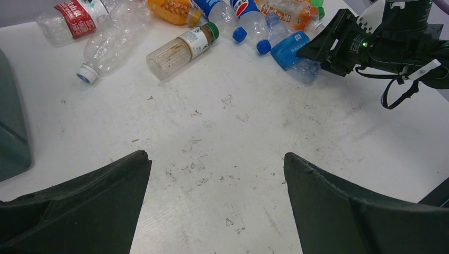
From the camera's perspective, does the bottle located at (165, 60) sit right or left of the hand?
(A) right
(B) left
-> (B)
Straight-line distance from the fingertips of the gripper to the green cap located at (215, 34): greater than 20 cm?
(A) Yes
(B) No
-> (A)
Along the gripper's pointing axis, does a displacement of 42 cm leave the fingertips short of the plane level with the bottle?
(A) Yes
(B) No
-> (B)
